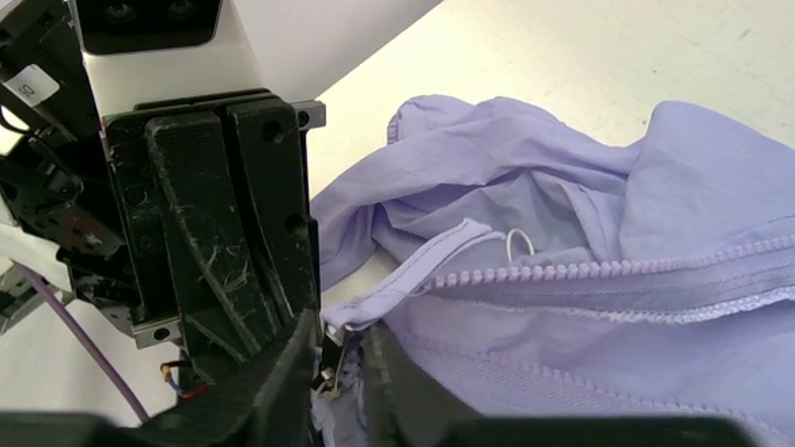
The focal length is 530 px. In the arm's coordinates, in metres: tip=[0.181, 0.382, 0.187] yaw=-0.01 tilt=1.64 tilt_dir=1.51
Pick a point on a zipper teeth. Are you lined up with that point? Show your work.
Zipper teeth: at (651, 269)
Where the gripper would land if lowered straight down: (338, 326)
Offset right in the image ≈ 0.084 m
Offset up in the image ≈ 0.046 m
Image right, in the arm's axes = (cos(yaw), sin(yaw)) = (cos(-0.01), sin(-0.01)) = (1.000, -0.010)
Image up, in the arm's axes = (-sin(yaw), cos(yaw)) = (0.010, 1.000)
Move = offset right × image right + offset up × image up = 0.084 × (1.000, -0.010) + 0.046 × (0.010, 1.000) = (0.084, 0.045) m
Goal = tip + move = (0.181, 0.382) + (0.084, 0.045) = (0.265, 0.427) m
Length of the move = √(0.084² + 0.045²) = 0.095 m
Lined up (within 0.02 m)? 0.095 ≥ 0.02, so no
